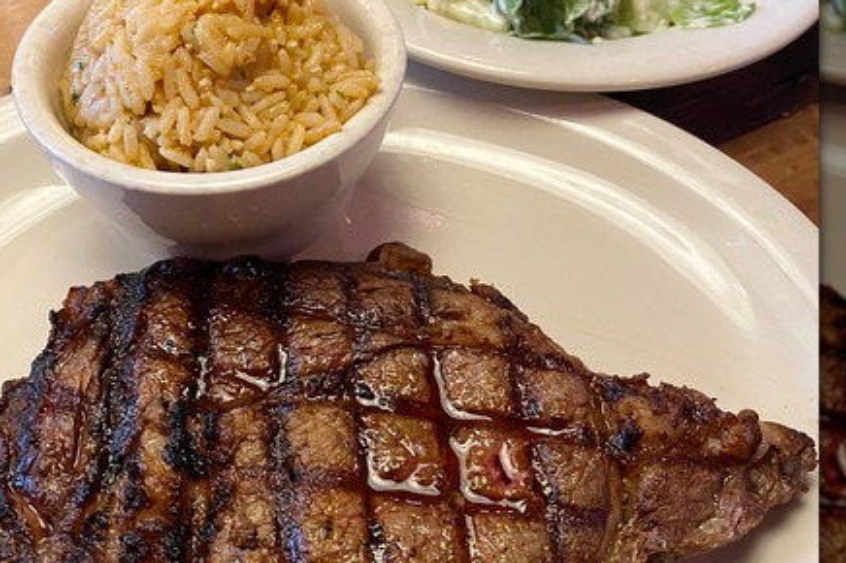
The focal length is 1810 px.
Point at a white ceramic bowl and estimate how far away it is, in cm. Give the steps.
Pixel: (224, 195)
Edge pixels: (33, 136), (379, 140)
Apparent span = √((379 − 33)² + (140 − 136)²) = 346 px
Physical span ≈ 9.9 cm
Depth = focal length × physical span ÷ apparent span = 1810 × 9.9 ÷ 346 = 51.8 cm
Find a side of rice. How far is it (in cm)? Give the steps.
Pixel: (212, 63)
Edge pixels: (65, 74), (363, 51)
Apparent span = √((363 − 65)² + (74 − 51)²) = 299 px
Physical span ≈ 8.5 cm
Depth = focal length × physical span ÷ apparent span = 1810 × 8.5 ÷ 299 = 51.5 cm
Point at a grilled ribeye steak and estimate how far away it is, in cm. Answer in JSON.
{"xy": [342, 478], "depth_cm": 48.9}
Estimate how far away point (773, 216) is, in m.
0.538
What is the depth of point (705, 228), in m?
0.547
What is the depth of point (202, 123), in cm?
50.8
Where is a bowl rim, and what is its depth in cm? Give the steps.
Pixel: (200, 183)
Edge pixels: (14, 101), (406, 74)
Apparent span = √((406 − 14)² + (101 − 74)²) = 393 px
Physical span ≈ 11.1 cm
Depth = focal length × physical span ÷ apparent span = 1810 × 11.1 ÷ 393 = 51.1 cm
